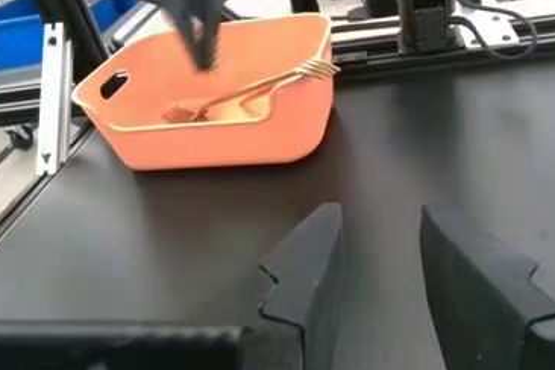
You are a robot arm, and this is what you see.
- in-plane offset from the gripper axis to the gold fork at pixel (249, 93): left 99 millimeters / down 73 millimeters
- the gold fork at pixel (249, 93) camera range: 493 millimeters
